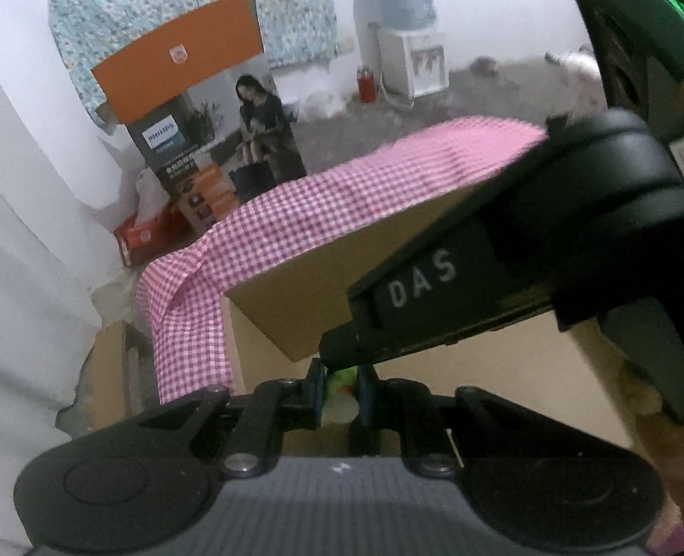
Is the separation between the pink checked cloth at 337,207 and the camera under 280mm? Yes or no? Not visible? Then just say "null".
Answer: No
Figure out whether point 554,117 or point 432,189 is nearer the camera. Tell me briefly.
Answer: Closer: point 432,189
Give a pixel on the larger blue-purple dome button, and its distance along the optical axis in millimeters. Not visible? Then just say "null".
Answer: null
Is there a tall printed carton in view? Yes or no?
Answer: Yes
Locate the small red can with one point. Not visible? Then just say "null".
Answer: 366,85
